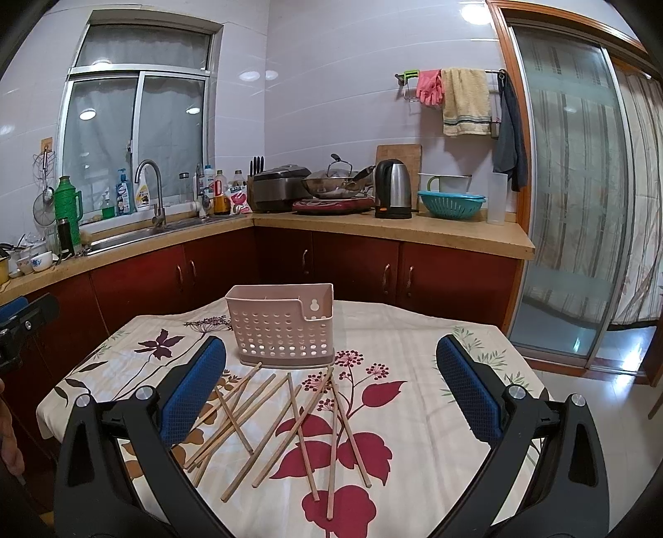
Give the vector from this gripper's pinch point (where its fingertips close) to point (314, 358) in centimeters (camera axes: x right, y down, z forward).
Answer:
(-3.3, 13.2, 31.8)

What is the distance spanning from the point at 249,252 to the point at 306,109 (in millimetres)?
1042

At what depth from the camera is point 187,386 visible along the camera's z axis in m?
0.074

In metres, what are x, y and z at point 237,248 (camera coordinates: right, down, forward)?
(-0.431, -0.085, 1.110)

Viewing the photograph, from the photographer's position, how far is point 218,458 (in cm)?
24.8

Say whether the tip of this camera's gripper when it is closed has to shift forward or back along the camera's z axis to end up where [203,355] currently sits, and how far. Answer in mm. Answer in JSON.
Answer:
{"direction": "back", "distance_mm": 38}

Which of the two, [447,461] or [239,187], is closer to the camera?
[447,461]

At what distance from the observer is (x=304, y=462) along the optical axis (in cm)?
25.6

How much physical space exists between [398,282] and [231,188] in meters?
1.102

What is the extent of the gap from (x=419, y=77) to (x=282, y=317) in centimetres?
123.2

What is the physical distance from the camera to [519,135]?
765mm

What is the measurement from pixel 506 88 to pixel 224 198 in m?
1.593

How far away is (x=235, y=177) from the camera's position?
1402 millimetres

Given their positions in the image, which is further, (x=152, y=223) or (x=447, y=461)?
(x=152, y=223)

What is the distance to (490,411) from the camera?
61 millimetres

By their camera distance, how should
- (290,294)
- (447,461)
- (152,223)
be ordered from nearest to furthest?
(447,461)
(290,294)
(152,223)

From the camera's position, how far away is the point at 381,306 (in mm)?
720

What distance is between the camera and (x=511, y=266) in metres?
0.587

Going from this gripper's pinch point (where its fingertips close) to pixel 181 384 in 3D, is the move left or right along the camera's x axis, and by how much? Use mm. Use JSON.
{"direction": "left", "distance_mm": 55}

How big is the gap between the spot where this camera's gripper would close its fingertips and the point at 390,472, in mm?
256

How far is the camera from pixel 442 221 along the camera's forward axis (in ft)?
2.892

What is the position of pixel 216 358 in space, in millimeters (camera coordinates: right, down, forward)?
(-51, 41, 101)

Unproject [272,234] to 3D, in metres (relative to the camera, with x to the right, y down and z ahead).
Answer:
(-0.262, -0.145, 1.112)

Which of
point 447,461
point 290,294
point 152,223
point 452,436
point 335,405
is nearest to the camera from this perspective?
point 447,461

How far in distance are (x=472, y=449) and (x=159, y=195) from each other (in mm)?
1550

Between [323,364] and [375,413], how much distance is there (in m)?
0.145
